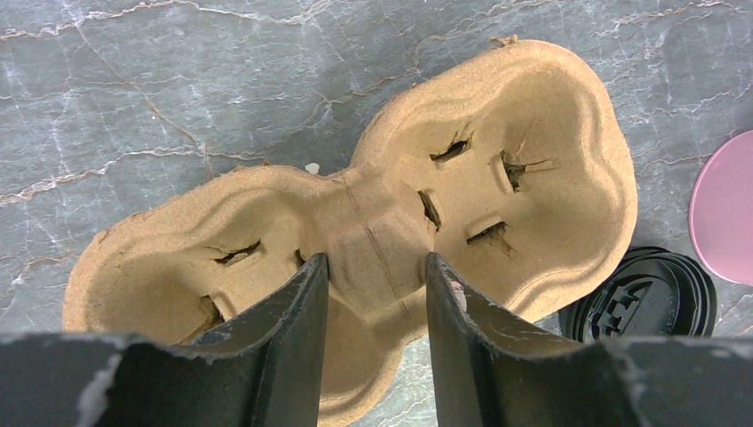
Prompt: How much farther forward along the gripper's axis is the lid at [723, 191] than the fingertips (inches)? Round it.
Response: approximately 3 in

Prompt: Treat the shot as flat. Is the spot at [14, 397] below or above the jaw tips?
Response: below

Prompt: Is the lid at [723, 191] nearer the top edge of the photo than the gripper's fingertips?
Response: yes

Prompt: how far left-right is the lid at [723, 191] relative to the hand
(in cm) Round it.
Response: 22 cm right

